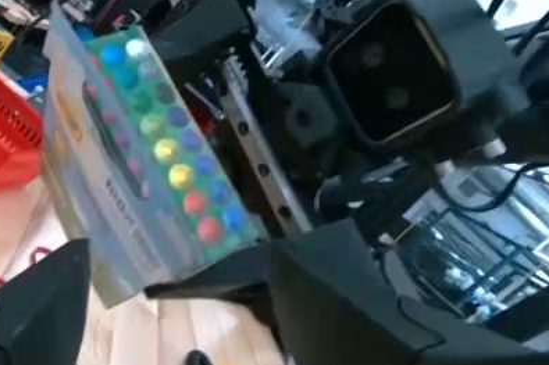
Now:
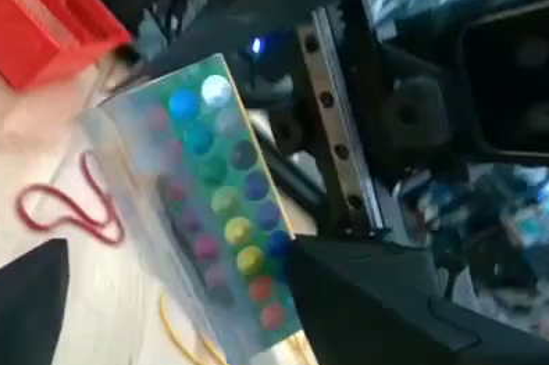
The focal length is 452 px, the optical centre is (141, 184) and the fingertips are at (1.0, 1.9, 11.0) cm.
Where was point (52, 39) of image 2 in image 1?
[2, 143]
